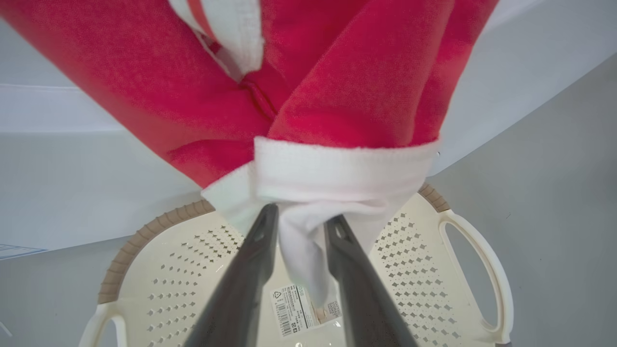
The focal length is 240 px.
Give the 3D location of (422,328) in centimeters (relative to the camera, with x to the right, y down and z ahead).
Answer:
(11.3, 14.2, 22.8)

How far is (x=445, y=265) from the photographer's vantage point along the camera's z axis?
22.1cm

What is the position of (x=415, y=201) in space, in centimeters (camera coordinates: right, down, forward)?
(10.7, 1.7, 23.6)

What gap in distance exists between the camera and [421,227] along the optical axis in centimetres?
24.0

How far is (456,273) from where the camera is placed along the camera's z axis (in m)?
0.212

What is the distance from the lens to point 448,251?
219mm

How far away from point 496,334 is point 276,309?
0.212 m

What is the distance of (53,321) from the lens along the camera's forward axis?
230 mm

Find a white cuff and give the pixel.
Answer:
[337,178]

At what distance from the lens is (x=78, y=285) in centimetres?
24.5

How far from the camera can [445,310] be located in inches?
8.47

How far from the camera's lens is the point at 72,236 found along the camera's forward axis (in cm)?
24.4
